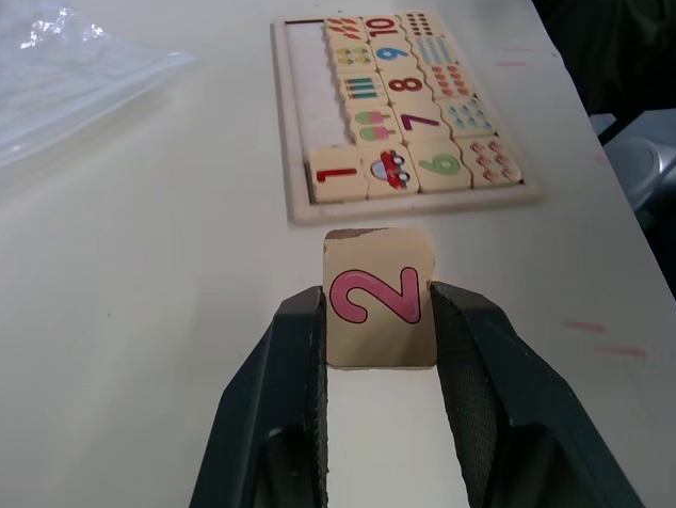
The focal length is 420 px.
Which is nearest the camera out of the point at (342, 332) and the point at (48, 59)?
the point at (342, 332)

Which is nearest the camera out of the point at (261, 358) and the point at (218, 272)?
the point at (261, 358)

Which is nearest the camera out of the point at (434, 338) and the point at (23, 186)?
the point at (434, 338)

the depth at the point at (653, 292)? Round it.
0.19 metres

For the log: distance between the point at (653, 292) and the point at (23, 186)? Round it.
0.30 metres

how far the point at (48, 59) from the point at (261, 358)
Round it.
0.29 metres

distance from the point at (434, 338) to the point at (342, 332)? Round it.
0.02 metres

